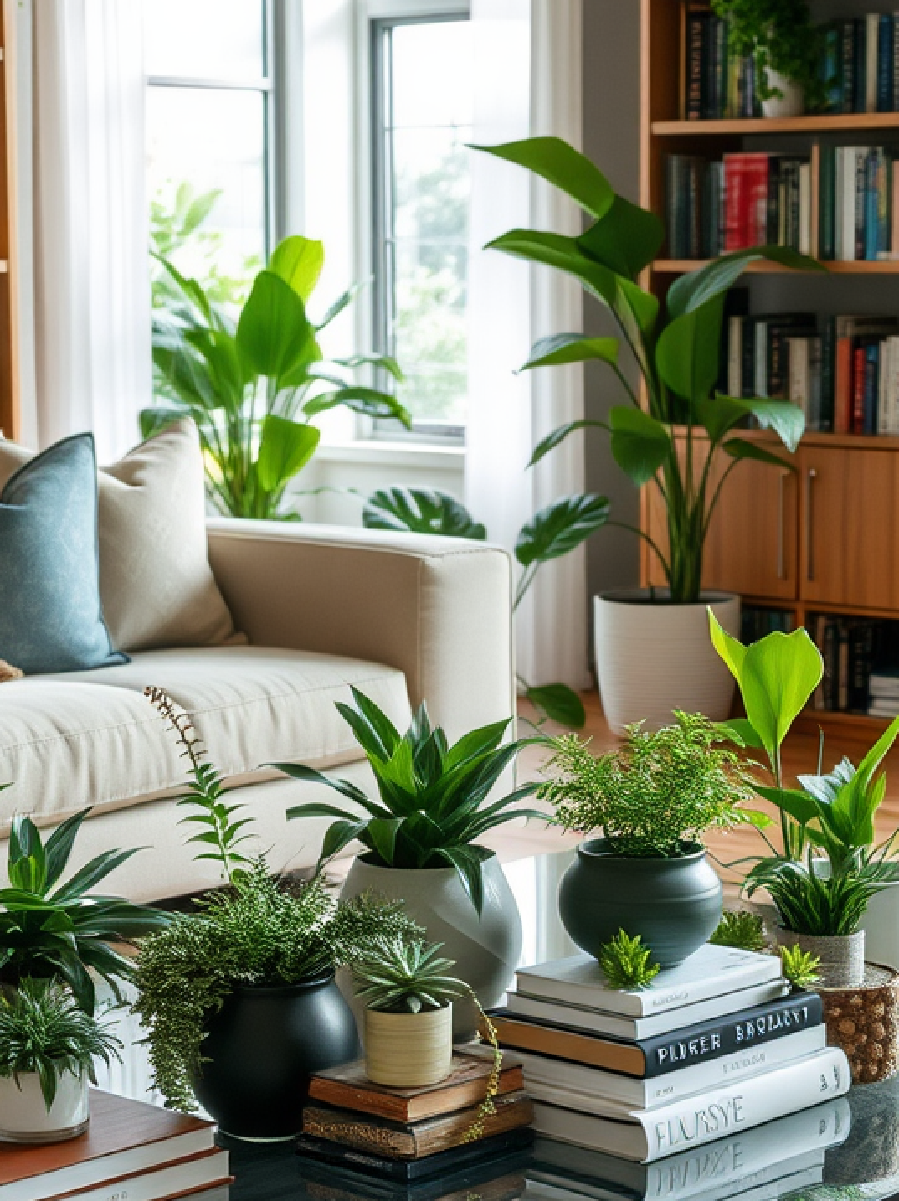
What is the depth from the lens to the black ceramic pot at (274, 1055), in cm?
229.5
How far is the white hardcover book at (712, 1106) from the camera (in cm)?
230.9
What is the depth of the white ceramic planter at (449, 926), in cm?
249.2
